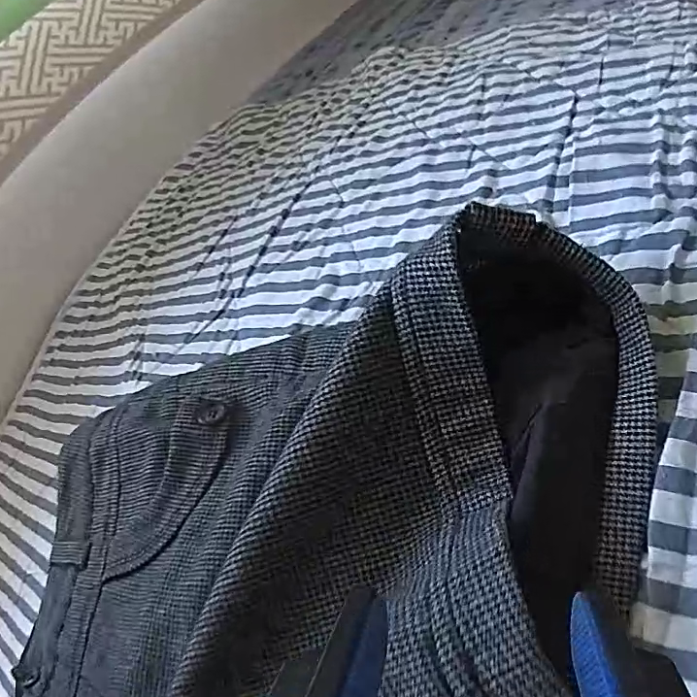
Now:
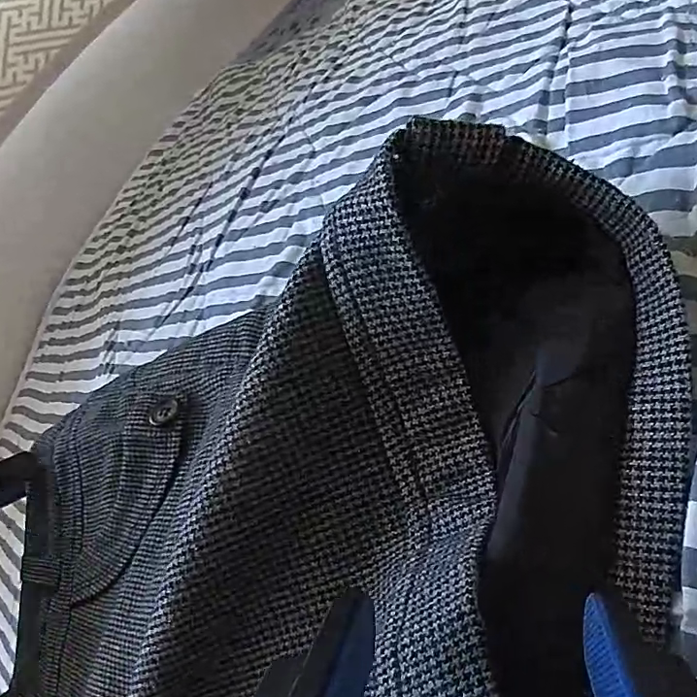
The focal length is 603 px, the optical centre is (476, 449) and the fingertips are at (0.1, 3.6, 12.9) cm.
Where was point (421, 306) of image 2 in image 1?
[465, 342]
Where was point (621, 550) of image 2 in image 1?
[605, 522]
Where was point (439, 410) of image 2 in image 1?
[469, 421]
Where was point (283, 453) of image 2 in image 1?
[349, 445]
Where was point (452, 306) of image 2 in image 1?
[485, 345]
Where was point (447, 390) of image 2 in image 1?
[475, 407]
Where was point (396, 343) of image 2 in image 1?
[442, 368]
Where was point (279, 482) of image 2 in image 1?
[342, 467]
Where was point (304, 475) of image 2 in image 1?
[362, 463]
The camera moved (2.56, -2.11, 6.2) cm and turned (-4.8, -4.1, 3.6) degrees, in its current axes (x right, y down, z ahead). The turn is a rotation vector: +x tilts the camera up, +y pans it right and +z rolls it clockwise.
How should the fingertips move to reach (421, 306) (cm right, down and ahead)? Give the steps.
In image 1: (465, 342)
Lens distortion: small
With the camera's turn undone = (465, 342) rotated by (4.8, 4.1, -3.6) degrees = (500, 288)
Disparity in x = 500 - 421 = 79 px
Pixels from centre = 500 - 476 = 24 px
Depth = (focal length * move right - pixels from centre * move ahead) / disparity = (603 * 2.56 - 24 * 6.2) / 79 = (1543.68 - 148.8) / 79 = 1394.88 / 79 = 17.7 cm
Right of the camera = (x - centre x) * depth / focal length = (421 - 476) * 17.7 / 603 = -1.6 cm
Down from the camera = (y - centre y) * depth / focal length = (306 - 449) * 17.7 / 603 = -4.2 cm
Offset = (right, down, depth) - fingertips = (-1.6, -4.2, 17.7) - (0.1, 3.6, 12.9) = (-1.7, -7.8, 4.8) cm
Would the fingertips close on that exact spot? no
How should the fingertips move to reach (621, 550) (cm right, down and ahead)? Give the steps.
In image 1: (605, 522)
Lens distortion: small
With the camera's turn undone = (605, 522) rotated by (4.8, 4.1, -3.6) degrees = (653, 462)
Disparity in y = 462 - 550 = -88 px
Pixels from centre = 462 - 449 = 13 px
Depth = (focal length * move down - pixels from centre * move ahead) / disparity = (603 * (-2.11) - 13 * 6.2) / (-88) = (-1272.33 - 80.6) / (-88) = -1352.93 / (-88) = 15.4 cm
Right of the camera = (x - centre x) * depth / focal length = (621 - 476) * 15.4 / 603 = 3.7 cm
Down from the camera = (y - centre y) * depth / focal length = (550 - 449) * 15.4 / 603 = 2.6 cm
Offset = (right, down, depth) - fingertips = (3.7, 2.6, 15.4) - (0.1, 3.6, 12.9) = (3.6, -1.0, 2.5) cm
Would the fingertips close on that exact spot? no
